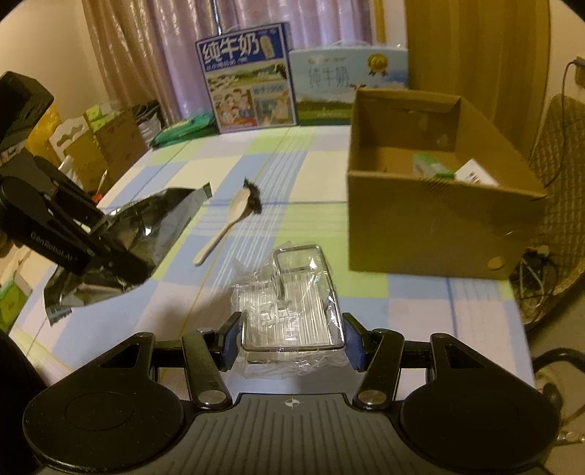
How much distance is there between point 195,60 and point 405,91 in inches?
56.72

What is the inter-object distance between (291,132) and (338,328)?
0.598 meters

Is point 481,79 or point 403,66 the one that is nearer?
point 403,66

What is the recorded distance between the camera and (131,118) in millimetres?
1205

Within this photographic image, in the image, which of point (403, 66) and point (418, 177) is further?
point (403, 66)

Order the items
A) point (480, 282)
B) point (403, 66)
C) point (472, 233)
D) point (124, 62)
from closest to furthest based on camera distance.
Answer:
1. point (472, 233)
2. point (480, 282)
3. point (403, 66)
4. point (124, 62)

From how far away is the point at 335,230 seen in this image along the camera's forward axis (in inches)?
14.64

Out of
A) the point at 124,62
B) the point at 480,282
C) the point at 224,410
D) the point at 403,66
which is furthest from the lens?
the point at 124,62

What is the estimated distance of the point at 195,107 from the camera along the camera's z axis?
152.5cm

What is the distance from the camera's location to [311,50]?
19.40 inches

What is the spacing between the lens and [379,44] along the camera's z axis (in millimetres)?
811

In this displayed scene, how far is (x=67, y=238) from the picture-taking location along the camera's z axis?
0.127 m

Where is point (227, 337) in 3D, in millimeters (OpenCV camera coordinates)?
(-26, 34, 105)

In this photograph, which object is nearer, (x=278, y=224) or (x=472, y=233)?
(x=472, y=233)

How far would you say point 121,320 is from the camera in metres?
0.307

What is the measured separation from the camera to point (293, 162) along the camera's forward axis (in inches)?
20.47

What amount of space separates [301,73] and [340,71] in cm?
9.0

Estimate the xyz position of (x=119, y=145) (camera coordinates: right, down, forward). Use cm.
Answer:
(-88.4, -54.9, 112.7)

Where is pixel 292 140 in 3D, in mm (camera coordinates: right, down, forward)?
(3, -256, 591)

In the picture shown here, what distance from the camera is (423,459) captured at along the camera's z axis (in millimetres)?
36

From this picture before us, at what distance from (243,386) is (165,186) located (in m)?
0.466

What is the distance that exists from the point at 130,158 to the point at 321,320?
4.952 ft

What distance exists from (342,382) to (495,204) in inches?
8.64
